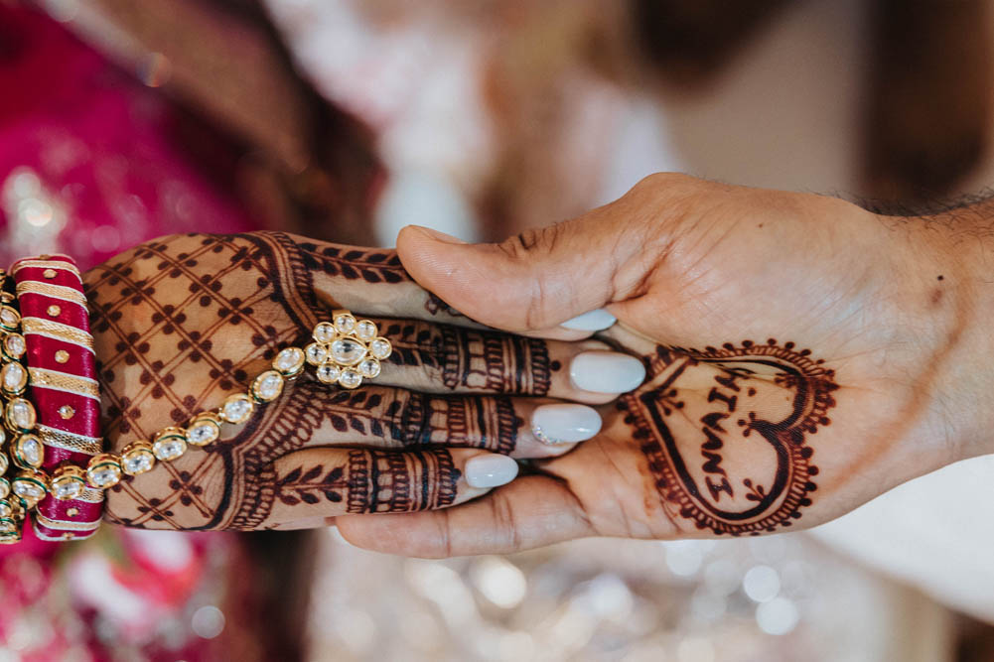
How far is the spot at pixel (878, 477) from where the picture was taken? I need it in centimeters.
Approximately 23.9 centimeters.
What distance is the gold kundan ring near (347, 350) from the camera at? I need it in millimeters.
Approximately 231 millimeters.
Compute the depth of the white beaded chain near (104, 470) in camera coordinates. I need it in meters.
Approximately 0.217 meters.
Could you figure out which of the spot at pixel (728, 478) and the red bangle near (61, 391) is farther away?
The spot at pixel (728, 478).
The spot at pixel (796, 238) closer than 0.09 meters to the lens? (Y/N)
N.
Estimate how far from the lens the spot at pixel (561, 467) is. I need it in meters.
Approximately 0.259 meters.
